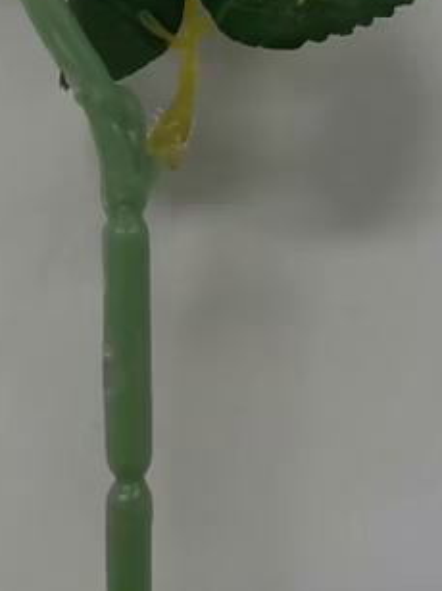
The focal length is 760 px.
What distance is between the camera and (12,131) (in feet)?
0.442

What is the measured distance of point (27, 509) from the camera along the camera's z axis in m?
0.125

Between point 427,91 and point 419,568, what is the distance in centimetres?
8.4

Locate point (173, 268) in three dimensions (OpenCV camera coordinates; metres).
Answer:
(-0.008, -0.005, 0.134)

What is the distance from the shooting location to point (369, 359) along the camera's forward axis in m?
0.134

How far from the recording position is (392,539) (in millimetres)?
130

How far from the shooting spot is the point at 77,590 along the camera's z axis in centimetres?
12.4

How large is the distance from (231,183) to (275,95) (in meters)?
0.019

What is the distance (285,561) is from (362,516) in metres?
0.015

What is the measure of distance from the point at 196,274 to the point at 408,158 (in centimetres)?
4.3

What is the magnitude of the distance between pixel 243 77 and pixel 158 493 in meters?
0.076

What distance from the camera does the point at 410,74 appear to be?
0.143 meters

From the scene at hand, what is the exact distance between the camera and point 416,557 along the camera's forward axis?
0.130 m

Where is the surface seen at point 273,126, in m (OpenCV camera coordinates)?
(0.009, -0.030, 0.139)

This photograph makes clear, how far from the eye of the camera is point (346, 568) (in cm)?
12.9

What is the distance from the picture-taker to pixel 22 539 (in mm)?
124

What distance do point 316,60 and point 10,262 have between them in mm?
67

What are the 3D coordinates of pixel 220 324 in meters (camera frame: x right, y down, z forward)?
(0.000, 0.005, 0.133)
